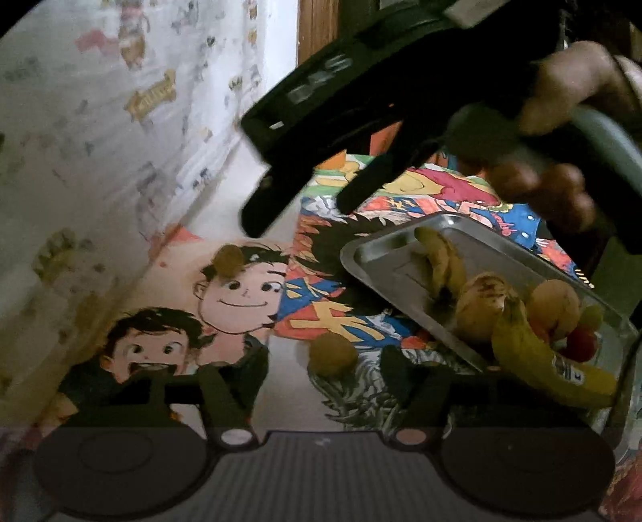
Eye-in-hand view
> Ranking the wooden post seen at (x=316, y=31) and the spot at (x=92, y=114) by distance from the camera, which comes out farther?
The wooden post seen at (x=316, y=31), by depth.
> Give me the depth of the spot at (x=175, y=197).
The depth is 249 mm.
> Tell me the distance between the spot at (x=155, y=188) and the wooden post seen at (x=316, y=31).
That's roughly 494 mm.
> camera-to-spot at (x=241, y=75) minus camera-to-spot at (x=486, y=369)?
Estimated 148 mm.
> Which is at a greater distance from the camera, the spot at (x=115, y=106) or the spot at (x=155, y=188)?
The more distant is the spot at (x=155, y=188).
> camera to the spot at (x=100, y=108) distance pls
Close to 122 mm.
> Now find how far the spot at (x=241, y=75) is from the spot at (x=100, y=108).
It comes to 249 mm.
